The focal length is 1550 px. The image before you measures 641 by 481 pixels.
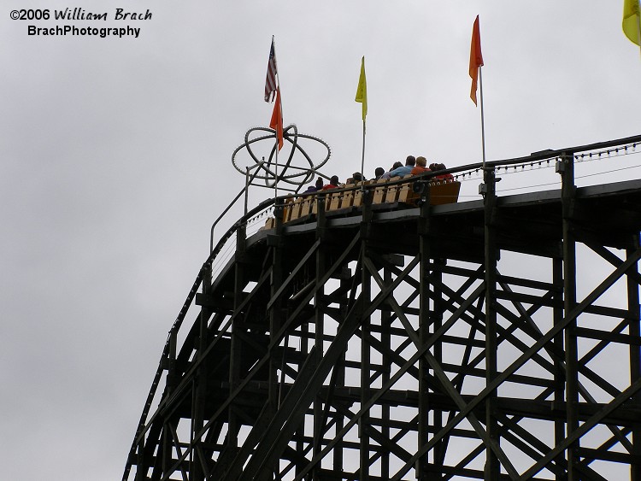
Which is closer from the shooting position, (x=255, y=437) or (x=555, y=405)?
(x=555, y=405)

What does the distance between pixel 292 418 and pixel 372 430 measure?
2.97m

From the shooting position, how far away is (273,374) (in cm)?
3372

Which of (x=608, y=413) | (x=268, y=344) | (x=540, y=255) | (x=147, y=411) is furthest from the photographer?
(x=147, y=411)

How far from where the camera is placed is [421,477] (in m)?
27.8

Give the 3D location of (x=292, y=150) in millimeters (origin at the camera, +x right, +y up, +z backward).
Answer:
(-688, 2224, -38375)

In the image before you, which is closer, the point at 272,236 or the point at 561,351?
the point at 561,351

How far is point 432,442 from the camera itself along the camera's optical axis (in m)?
27.4

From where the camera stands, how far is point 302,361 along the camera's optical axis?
116 ft

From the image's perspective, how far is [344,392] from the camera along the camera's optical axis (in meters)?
31.5

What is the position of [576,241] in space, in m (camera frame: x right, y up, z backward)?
(4.33, -0.01, -26.20)

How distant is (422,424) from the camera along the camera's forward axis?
92.2 feet

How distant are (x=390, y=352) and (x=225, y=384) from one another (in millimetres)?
7211

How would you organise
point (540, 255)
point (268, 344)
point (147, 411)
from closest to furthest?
point (540, 255)
point (268, 344)
point (147, 411)

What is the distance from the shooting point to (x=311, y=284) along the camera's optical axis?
33062mm

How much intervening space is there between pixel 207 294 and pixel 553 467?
1317 cm

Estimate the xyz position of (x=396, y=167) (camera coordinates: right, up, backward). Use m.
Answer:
(1.55, 1.48, -31.44)

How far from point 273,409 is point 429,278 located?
5342 mm

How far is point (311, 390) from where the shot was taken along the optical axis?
103 ft

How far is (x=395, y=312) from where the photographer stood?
98.8 ft

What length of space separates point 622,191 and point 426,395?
565 cm

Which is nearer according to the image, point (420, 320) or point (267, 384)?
point (420, 320)

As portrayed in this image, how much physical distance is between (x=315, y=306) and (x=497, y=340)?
5.27 m
